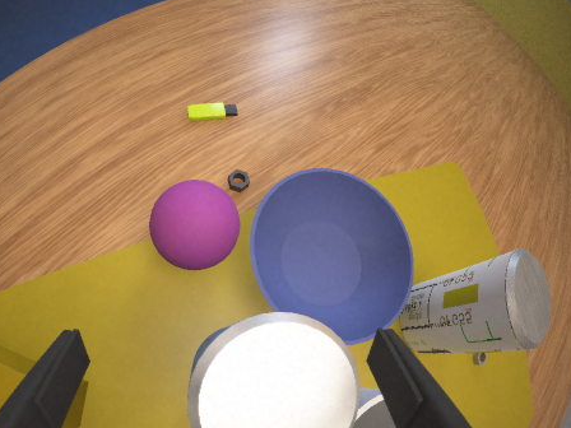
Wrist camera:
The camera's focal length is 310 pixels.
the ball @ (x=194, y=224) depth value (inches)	7
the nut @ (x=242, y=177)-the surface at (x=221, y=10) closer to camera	nut @ (x=242, y=177)
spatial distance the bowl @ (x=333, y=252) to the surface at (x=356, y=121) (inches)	6
